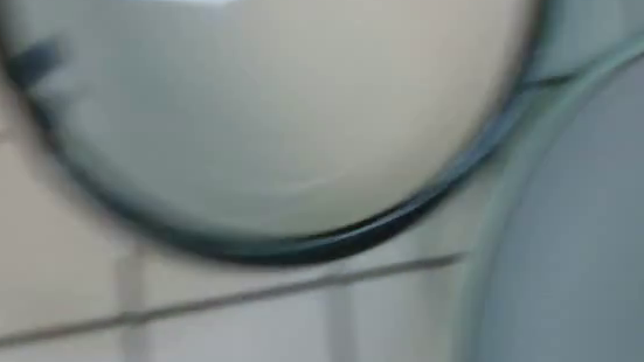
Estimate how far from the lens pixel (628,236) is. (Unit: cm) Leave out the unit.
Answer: 25.9
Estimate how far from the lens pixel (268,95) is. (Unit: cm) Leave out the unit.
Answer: 21.2
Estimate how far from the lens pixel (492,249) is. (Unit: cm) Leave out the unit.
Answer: 22.9
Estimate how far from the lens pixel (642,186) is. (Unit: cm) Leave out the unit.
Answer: 26.1
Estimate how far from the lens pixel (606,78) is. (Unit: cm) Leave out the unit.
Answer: 24.5
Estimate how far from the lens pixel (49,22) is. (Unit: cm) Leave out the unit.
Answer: 17.3
